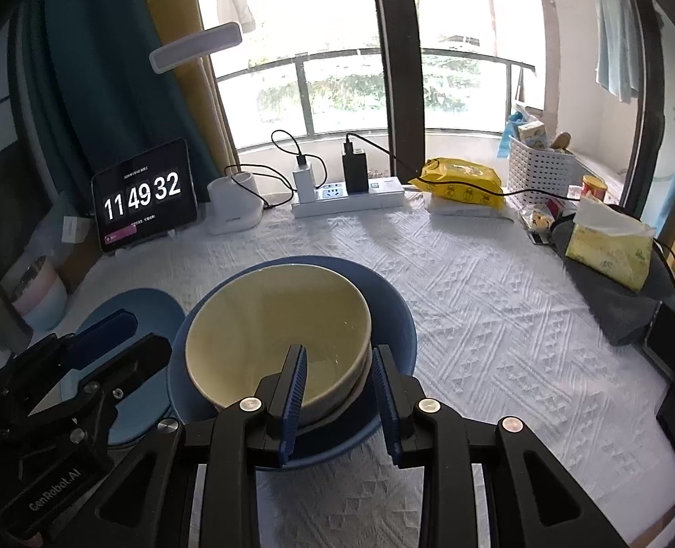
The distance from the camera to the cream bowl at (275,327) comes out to 21 centimetres.
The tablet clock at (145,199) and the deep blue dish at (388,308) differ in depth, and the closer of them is the deep blue dish.
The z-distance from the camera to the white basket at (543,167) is 32 centimetres.
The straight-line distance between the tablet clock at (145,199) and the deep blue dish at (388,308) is 52 centimetres.
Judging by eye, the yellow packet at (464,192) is 38 centimetres from the camera.
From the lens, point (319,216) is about 45 centimetres away.
